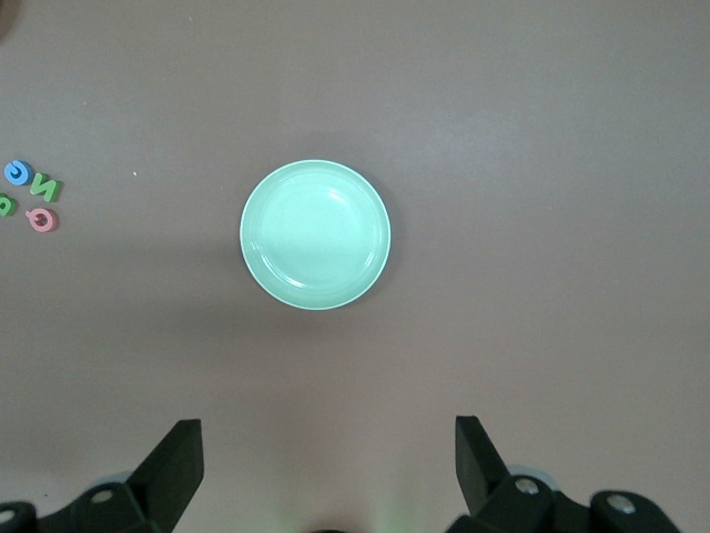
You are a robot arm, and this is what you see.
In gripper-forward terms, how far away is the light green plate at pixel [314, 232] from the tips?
0.431 m
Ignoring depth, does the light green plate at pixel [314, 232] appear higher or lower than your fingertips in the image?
higher
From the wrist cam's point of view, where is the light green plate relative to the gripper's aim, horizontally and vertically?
left by 0.044 m and up by 0.059 m
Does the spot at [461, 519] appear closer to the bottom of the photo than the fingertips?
yes
